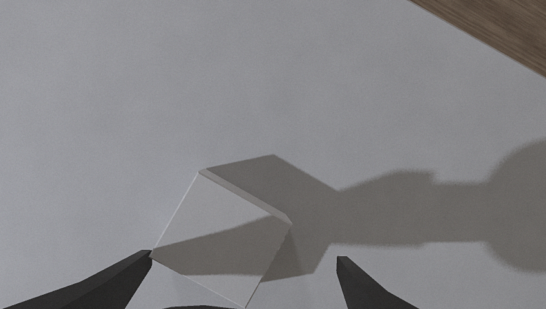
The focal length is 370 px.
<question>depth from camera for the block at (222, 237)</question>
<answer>15.3 cm</answer>
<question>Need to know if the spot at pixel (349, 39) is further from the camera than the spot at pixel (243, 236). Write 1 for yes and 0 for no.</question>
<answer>1</answer>
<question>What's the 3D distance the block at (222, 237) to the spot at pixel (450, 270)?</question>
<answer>12.3 cm</answer>
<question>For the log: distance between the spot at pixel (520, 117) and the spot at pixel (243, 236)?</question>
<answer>15.9 cm</answer>
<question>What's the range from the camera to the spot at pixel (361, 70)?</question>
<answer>18.7 cm</answer>
